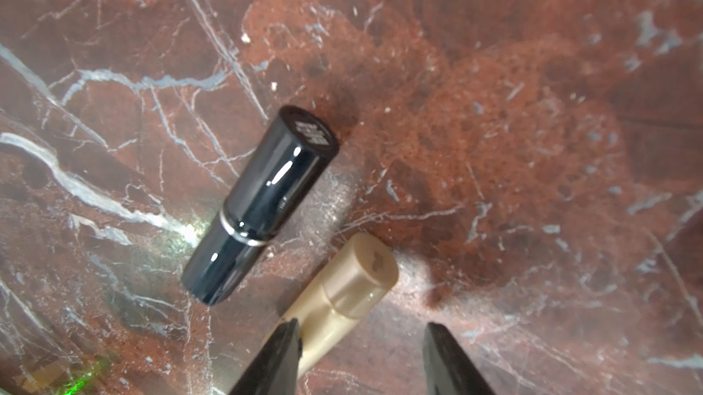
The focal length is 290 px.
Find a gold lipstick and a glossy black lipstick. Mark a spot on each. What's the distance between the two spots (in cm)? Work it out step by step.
Gold lipstick: at (349, 290), depth: about 9.3 cm
Glossy black lipstick: at (261, 206), depth: about 8.3 cm
Difference across the image: about 3.6 cm
Depth difference = 9.3 - 8.3 = 1.0 cm
Distance = sqrt(difference across the image^2 + depth difference^2) = sqrt(3.6^2 + 1.0^2) = 3.7 cm
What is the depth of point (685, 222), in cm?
7.6
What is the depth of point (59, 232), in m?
0.145
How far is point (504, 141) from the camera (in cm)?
8.1
